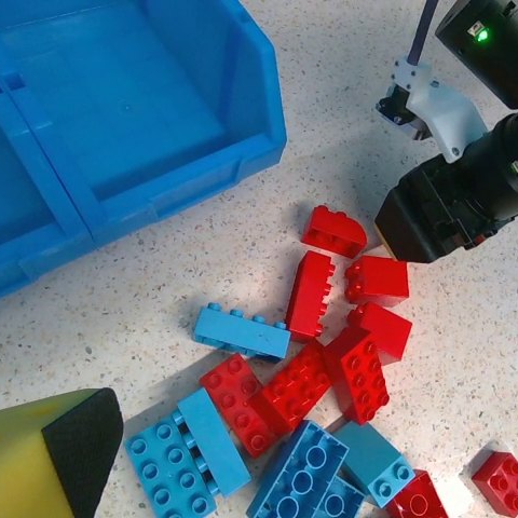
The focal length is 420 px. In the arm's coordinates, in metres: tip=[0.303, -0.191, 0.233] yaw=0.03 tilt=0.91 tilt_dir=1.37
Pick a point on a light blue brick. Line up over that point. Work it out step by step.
Light blue brick: pixel (198, 412)
Going straight down, the gripper lands at: (234, 429)
Error right in the image ≈ -0.024 m
Error up in the image ≈ 0.010 m
Image right, in the arm's axes = (cos(yaw), sin(yaw)) = (cos(0.03), sin(0.03)) = (1.000, 0.030)
Image up, in the arm's axes = (-sin(yaw), cos(yaw)) = (-0.030, 1.000)
Move = error right × image right + error up × image up = -0.024 × (1.000, 0.030) + 0.010 × (-0.030, 1.000) = (-0.024, 0.009) m
New position = tip + move = (0.303, -0.191) + (-0.024, 0.009) = (0.279, -0.182) m
Distance to move = √((-0.024)² + 0.009²) = 0.026 m
Lined up to begin with (within 0.02 m)? 0.026 ≥ 0.02, so no
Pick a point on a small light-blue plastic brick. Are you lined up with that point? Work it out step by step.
Small light-blue plastic brick: pixel (178, 493)
Going straight down, the gripper lands at: (234, 429)
Error right in the image ≈ -0.030 m
Error up in the image ≈ -0.036 m
Image right, in the arm's axes = (cos(yaw), sin(yaw)) = (cos(0.03), sin(0.03)) = (1.000, 0.030)
Image up, in the arm's axes = (-sin(yaw), cos(yaw)) = (-0.030, 1.000)
Move = error right × image right + error up × image up = -0.030 × (1.000, 0.030) + (-0.036) × (-0.030, 1.000) = (-0.029, -0.037) m
New position = tip + move = (0.303, -0.191) + (-0.029, -0.037) = (0.274, -0.228) m
Distance to move = √((-0.029)² + (-0.037)²) = 0.047 m
Lined up (within 0.02 m)? 0.047 ≥ 0.02, so no
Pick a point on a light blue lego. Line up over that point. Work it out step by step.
Light blue lego: pixel (296, 482)
Going straight down, the gripper lands at: (234, 429)
Error right in the image ≈ 0.037 m
Error up in the image ≈ -0.029 m
Image right, in the arm's axes = (cos(yaw), sin(yaw)) = (cos(0.03), sin(0.03)) = (1.000, 0.030)
Image up, in the arm's axes = (-sin(yaw), cos(yaw)) = (-0.030, 1.000)
Move = error right × image right + error up × image up = 0.037 × (1.000, 0.030) + (-0.029) × (-0.030, 1.000) = (0.038, -0.028) m
New position = tip + move = (0.303, -0.191) + (0.038, -0.028) = (0.341, -0.219) m
Distance to move = √(0.038² + (-0.028)²) = 0.047 m
Lined up to begin with (within 0.02 m)? 0.047 ≥ 0.02, so no
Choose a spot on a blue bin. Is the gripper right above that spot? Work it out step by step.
Blue bin: pixel (147, 99)
Going straight down, the gripper lands at: (234, 429)
Error right in the image ≈ -0.095 m
Error up in the image ≈ 0.263 m
Image right, in the arm's axes = (cos(yaw), sin(yaw)) = (cos(0.03), sin(0.03)) = (1.000, 0.030)
Image up, in the arm's axes = (-sin(yaw), cos(yaw)) = (-0.030, 1.000)
Move = error right × image right + error up × image up = -0.095 × (1.000, 0.030) + 0.263 × (-0.030, 1.000) = (-0.103, 0.260) m
New position = tip + move = (0.303, -0.191) + (-0.103, 0.260) = (0.200, 0.069) m
Distance to move = √((-0.103)² + 0.260²) = 0.280 m
Lined up (within 0.02 m)? 0.280 ≥ 0.02, so no
